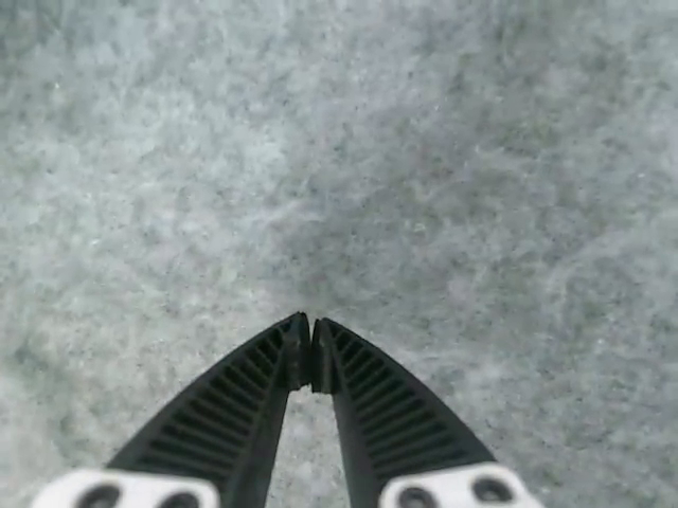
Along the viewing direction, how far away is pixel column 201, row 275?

Approx. 0.127 m

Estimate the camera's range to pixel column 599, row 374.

Approx. 0.128 m

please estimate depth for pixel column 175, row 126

Approx. 0.122 m

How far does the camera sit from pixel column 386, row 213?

Approx. 0.123 m

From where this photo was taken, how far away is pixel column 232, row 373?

Approx. 0.100 m

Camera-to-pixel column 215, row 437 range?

Approx. 0.087 m

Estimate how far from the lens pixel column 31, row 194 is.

Approx. 0.125 m

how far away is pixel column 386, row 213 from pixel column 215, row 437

Approx. 0.066 m

